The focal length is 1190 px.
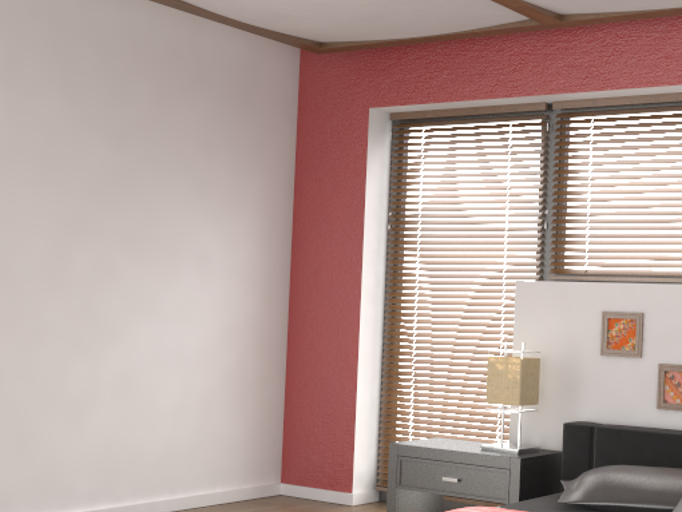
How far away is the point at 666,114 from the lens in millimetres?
5463

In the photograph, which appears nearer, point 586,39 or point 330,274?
point 586,39

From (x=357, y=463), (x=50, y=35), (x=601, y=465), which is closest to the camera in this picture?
(x=601, y=465)

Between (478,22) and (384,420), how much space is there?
2.19 meters

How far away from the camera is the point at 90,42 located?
5543 mm

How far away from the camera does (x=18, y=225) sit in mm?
5249

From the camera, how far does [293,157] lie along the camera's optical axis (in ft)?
21.7

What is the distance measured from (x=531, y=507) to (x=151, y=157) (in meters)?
2.58

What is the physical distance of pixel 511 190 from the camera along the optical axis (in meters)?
6.02

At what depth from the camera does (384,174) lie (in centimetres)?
644

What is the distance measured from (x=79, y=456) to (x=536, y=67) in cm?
280

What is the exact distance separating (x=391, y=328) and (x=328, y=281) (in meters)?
0.42

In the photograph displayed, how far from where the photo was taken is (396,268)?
6.38 meters

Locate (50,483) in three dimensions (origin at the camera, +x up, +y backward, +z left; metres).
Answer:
(-1.01, -5.38, 1.28)

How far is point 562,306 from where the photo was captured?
17.8ft

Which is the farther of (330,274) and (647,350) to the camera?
(330,274)

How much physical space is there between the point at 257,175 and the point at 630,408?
7.83 feet

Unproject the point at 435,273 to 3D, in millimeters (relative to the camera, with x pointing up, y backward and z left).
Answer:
(-92, -6230, -497)

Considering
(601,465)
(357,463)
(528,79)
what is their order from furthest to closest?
(357,463) > (528,79) > (601,465)

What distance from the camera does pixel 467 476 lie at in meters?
5.17

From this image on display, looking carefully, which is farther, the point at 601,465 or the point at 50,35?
the point at 50,35

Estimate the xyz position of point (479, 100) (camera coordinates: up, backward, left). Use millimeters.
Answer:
(776, -5921, -693)

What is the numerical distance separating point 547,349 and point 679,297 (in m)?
0.70
